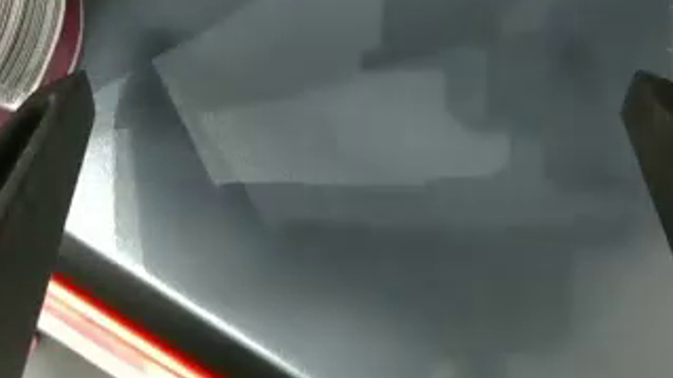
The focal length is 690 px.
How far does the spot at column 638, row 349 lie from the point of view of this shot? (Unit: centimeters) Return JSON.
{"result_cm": 15.4}
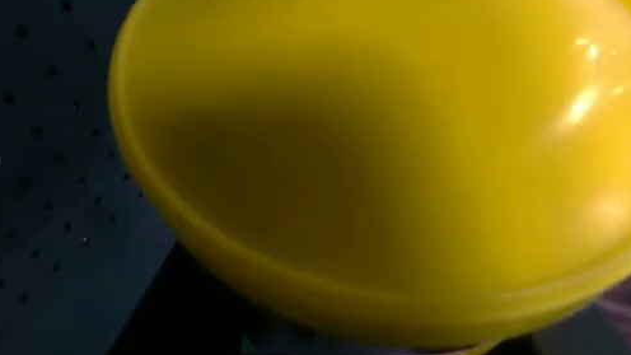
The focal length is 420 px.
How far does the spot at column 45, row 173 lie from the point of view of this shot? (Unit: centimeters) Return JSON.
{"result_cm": 25.2}
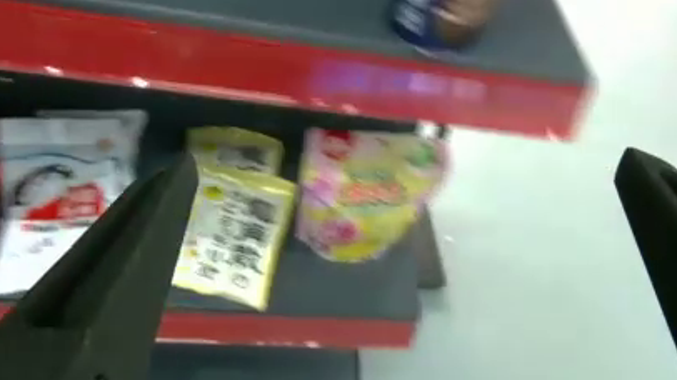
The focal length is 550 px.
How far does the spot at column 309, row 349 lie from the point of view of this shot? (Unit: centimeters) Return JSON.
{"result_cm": 106.2}
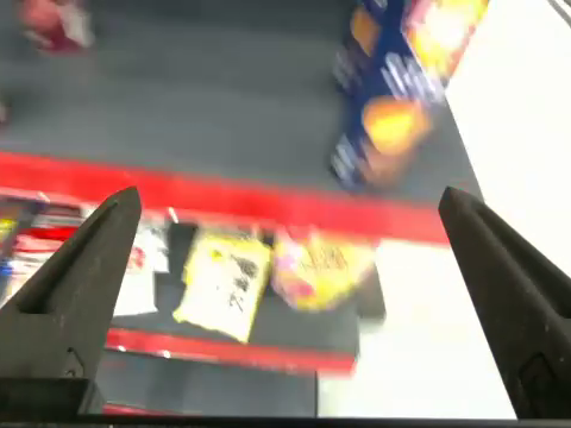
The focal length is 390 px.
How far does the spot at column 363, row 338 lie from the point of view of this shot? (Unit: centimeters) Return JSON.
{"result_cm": 124.3}
